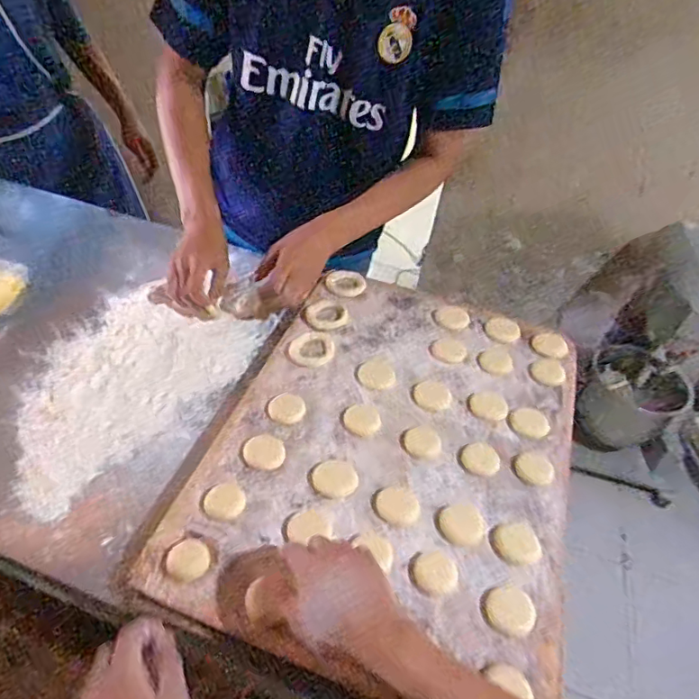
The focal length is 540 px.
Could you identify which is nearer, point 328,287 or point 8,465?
point 8,465

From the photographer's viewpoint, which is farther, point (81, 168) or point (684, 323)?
point (684, 323)

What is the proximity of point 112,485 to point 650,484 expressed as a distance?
1931mm

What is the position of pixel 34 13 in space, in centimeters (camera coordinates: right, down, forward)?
(-64.3, -68.5, 105.4)

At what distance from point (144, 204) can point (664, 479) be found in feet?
6.371

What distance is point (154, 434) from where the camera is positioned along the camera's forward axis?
2.351 ft

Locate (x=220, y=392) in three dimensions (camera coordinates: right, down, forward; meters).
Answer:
(-0.191, 0.063, 0.779)

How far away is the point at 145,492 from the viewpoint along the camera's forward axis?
64.8 centimetres

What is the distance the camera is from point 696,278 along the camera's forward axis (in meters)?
1.745

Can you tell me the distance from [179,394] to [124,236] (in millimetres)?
444

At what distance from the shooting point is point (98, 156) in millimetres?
1291

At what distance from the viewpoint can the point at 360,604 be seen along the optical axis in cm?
46.3

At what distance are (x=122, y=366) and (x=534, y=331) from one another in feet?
2.100

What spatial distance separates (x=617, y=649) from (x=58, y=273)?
6.901 ft

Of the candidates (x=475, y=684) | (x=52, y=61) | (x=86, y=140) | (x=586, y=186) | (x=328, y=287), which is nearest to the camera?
(x=475, y=684)

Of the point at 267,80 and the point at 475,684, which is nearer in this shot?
the point at 475,684

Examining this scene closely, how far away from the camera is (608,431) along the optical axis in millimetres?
1885

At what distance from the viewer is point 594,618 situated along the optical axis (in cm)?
196.5

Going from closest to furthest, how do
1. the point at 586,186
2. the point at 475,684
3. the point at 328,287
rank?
the point at 475,684 → the point at 328,287 → the point at 586,186

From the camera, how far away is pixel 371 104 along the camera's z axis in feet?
2.771

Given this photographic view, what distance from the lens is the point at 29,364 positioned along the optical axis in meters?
0.769

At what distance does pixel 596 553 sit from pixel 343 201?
1.708m

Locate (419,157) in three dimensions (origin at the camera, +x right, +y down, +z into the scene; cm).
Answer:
(12.3, -34.5, 97.7)
